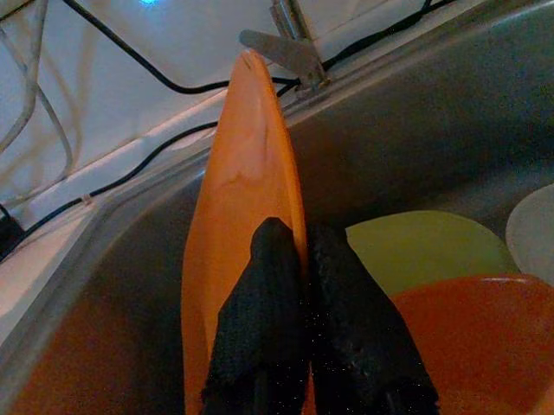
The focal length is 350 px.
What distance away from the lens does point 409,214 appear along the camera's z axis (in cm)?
34.5

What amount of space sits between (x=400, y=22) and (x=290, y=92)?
5.57 inches

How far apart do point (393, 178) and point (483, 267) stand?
12.7cm

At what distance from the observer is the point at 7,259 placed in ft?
1.245

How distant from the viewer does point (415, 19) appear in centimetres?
37.2

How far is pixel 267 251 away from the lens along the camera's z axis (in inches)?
3.03

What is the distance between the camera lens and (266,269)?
72mm

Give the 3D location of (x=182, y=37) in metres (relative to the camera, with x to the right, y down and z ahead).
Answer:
(-0.099, -0.176, 0.363)

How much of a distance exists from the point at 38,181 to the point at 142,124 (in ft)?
0.476

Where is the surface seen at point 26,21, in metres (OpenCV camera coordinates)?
(-0.239, -0.176, 0.331)

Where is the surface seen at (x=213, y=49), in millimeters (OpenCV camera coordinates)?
(-69, -168, 375)

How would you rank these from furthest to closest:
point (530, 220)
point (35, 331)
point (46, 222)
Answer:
point (46, 222) → point (530, 220) → point (35, 331)

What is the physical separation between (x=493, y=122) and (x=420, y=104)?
2.88 inches

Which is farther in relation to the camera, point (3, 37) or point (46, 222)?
point (46, 222)

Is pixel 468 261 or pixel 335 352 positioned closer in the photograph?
pixel 335 352

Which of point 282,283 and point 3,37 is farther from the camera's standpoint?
point 3,37

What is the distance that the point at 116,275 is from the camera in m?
0.282

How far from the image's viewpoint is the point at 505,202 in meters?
0.334

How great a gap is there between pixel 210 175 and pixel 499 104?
0.894 feet

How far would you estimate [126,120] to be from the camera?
1.303 ft

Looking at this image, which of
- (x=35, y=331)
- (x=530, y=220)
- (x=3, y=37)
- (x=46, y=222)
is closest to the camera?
(x=35, y=331)

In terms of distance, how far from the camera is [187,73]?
0.381m

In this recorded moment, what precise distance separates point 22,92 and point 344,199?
0.356 meters
